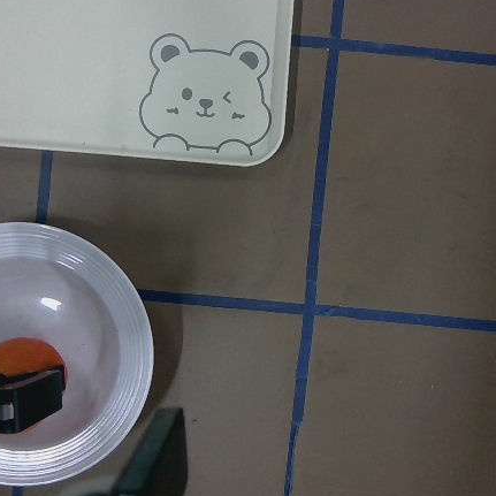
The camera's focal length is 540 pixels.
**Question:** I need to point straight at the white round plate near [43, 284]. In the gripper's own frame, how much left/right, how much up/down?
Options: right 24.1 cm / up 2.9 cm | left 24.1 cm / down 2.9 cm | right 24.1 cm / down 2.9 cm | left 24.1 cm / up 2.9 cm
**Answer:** left 24.1 cm / down 2.9 cm

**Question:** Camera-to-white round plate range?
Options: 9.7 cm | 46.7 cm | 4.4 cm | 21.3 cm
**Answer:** 46.7 cm

